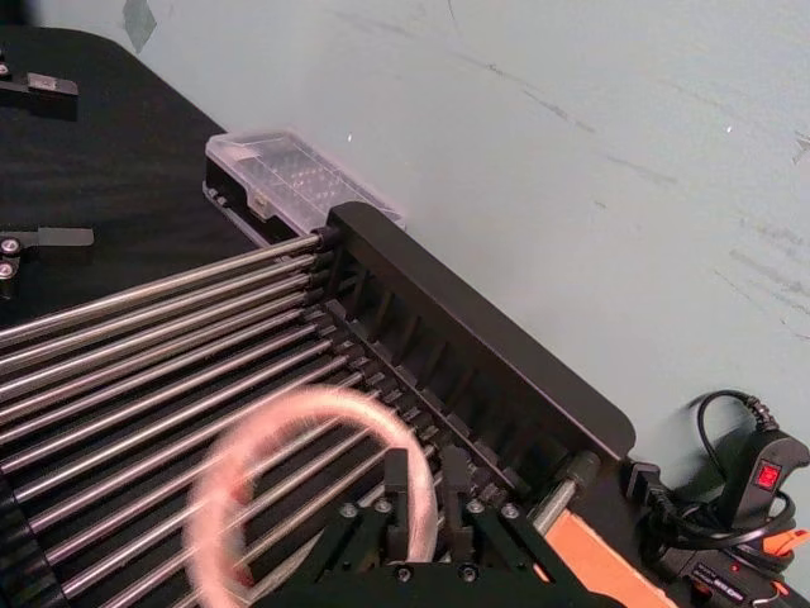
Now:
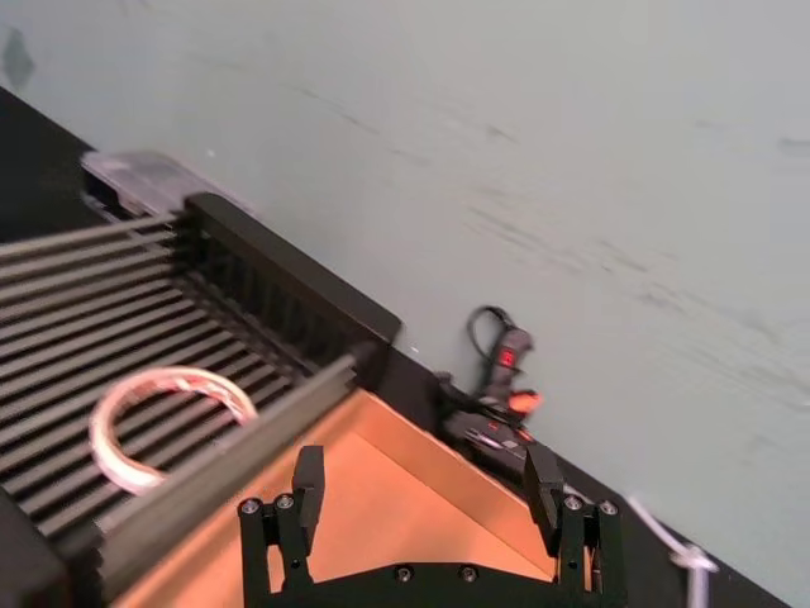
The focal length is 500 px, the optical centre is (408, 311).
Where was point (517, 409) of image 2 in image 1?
[771, 551]
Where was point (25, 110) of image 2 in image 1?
[146, 76]
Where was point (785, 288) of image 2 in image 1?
out of view
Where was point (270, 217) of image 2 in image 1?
[419, 225]
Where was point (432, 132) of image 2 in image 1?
[692, 139]
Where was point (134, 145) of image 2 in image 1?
[259, 121]
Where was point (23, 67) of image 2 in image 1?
[143, 24]
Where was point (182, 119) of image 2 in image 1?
[319, 95]
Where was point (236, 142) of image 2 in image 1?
[385, 128]
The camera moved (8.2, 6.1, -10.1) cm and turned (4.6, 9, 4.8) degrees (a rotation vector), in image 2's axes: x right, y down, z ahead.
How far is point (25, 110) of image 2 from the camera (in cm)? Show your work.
Same point in image 1: (146, 76)
Lens distortion: small
Without the rotation = (146, 76) rotated by (-4.6, -9, -4.8) degrees = (28, 129)
Parallax in y = 129 − 110 = 19 px
Pixels from centre = 129 − 311 = -182 px
Depth = (focal length × move down − pixels from centre × move ahead) ÷ parallax = (500 × 6.1 − (-182) × (-10.1)) ÷ 19 = (3050 − 1838.2) ÷ 19 = 1211.8 ÷ 19 = 63.8 cm
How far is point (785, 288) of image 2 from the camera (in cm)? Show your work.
Same point in image 1: out of view, so can't triangulate
Depth ≈ 30.8 cm
